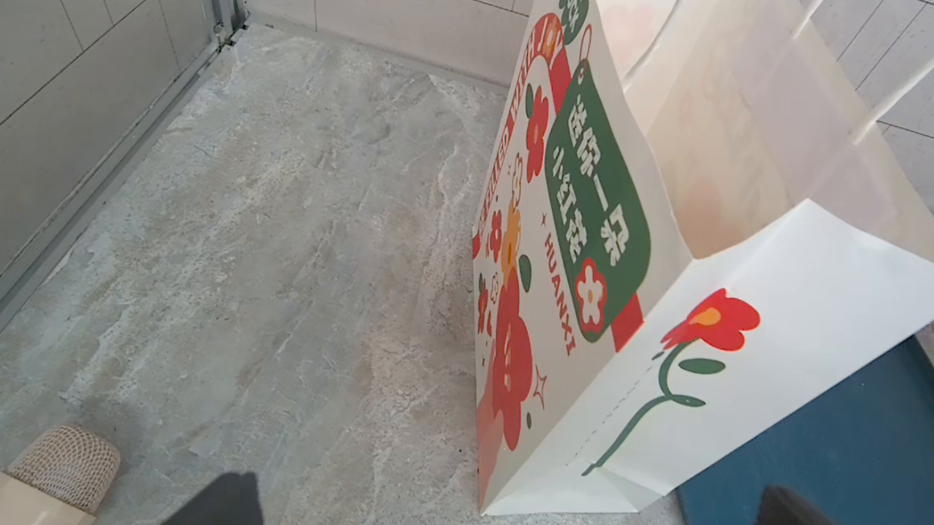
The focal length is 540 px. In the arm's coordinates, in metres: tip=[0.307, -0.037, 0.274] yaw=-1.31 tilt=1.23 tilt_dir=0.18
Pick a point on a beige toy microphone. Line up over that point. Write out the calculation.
Beige toy microphone: pixel (39, 504)
Going straight down, the gripper lands: below the picture
Gap right in the picture ≈ -0.185 m
Gap up in the picture ≈ 0.054 m
Picture right, in the arm's axes = (cos(yaw), sin(yaw)) = (cos(-1.31), sin(-1.31)) = (0.258, -0.966)
Picture up, in the arm's axes = (-sin(yaw), cos(yaw)) = (0.966, 0.258)
Move = gap right * picture right + gap up * picture up = -0.185 * (0.258, -0.966) + 0.054 * (0.966, 0.258) = (0.004, 0.193) m
Goal = tip + move = (0.307, -0.037) + (0.004, 0.193) = (0.311, 0.156) m
Distance to move = sqrt(0.004^2 + 0.193^2) = 0.193 m
Lined up before the move (within 0.02 m)? 0.193 >= 0.02, so no
